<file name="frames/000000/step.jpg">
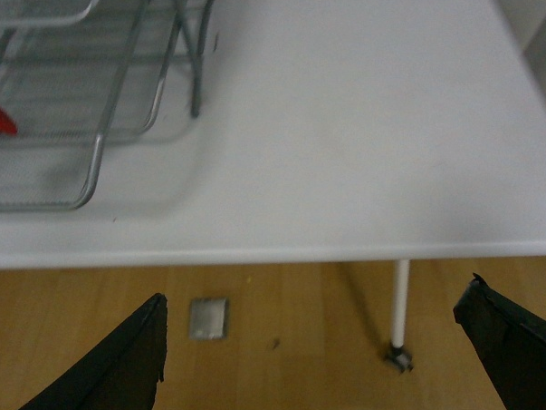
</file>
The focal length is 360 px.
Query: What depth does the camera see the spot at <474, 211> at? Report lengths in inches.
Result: 13.4
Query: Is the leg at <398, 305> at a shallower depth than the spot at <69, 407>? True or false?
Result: False.
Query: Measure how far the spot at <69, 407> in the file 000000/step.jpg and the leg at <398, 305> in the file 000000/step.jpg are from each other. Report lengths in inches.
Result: 34.6
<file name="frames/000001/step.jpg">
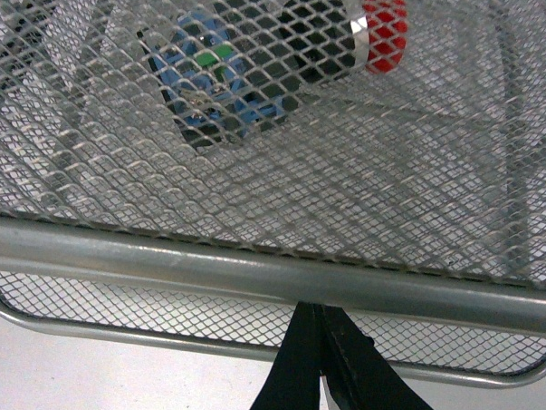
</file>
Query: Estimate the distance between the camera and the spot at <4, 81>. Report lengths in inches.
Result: 3.8
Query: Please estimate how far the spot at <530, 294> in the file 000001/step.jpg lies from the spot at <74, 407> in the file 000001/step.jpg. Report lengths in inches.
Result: 7.3
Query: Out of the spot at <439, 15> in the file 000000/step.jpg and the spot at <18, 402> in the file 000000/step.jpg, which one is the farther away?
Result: spot at <18, 402> in the file 000000/step.jpg
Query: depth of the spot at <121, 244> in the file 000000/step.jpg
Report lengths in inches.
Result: 13.6
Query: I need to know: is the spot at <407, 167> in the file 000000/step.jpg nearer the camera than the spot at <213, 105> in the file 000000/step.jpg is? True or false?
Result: True.
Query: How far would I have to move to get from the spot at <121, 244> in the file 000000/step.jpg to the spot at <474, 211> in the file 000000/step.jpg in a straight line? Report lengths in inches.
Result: 13.3
